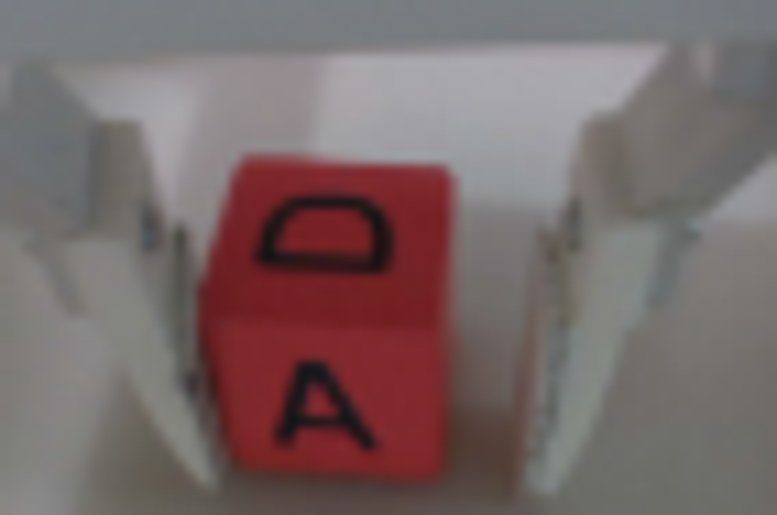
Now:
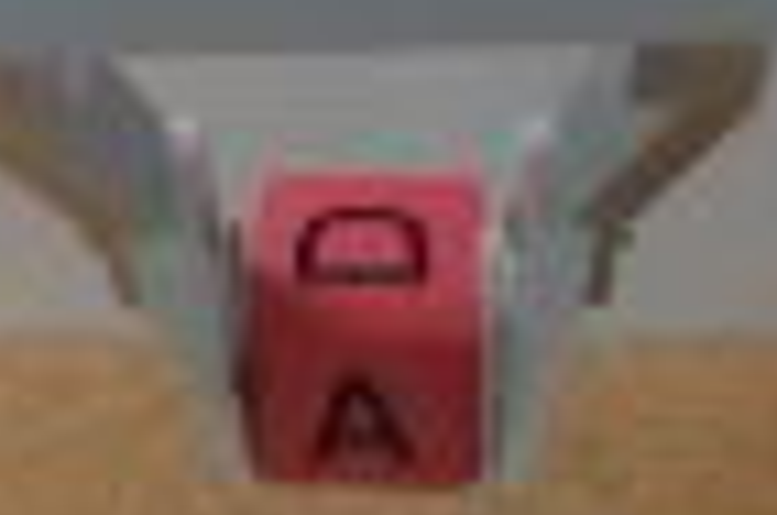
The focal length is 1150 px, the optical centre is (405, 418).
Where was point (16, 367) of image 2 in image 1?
out of view
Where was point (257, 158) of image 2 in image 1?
out of view
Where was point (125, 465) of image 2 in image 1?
out of view
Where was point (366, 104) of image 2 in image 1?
out of view
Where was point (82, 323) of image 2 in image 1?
out of view
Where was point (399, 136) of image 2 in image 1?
out of view
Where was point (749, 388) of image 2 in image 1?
out of view
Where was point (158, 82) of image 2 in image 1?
out of view
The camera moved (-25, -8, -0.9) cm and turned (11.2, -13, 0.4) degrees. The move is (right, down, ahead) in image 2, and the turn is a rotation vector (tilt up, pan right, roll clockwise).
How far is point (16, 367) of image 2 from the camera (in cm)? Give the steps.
Same point in image 1: out of view, so can't triangulate
Estimated depth: about 44.6 cm
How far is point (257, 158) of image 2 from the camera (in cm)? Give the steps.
Same point in image 1: out of view, so can't triangulate
Estimated depth: about 41.9 cm
